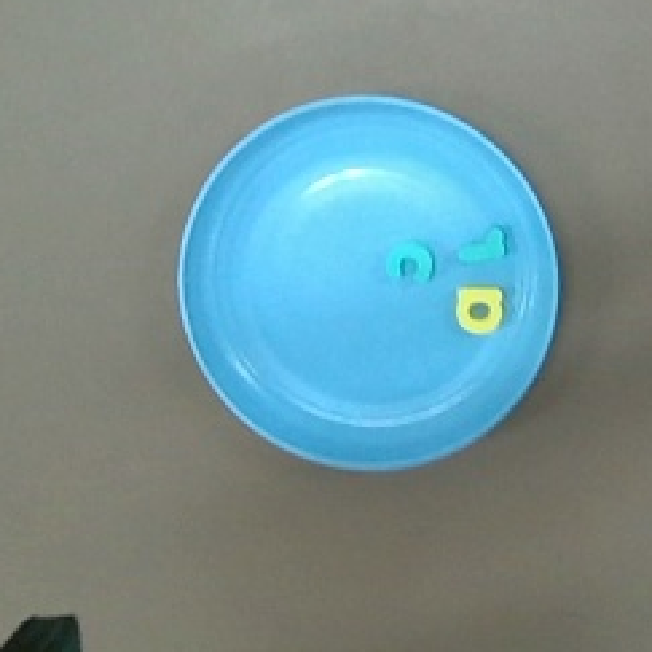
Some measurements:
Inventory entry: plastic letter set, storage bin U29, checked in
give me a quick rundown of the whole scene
A round blue plate sits on a plain grey-brown surface. Three small letter-like pieces, two teal and one yellow, lie on its right-hand side. A dark object pokes into the bottom-left corner of the frame.
I'm curious how wide the blue plate seen at (296, 344) is. (Unit: centimetres) Digits only.
20
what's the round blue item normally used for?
Serving or holding food
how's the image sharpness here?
Slightly soft, low resolution
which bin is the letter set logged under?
U29
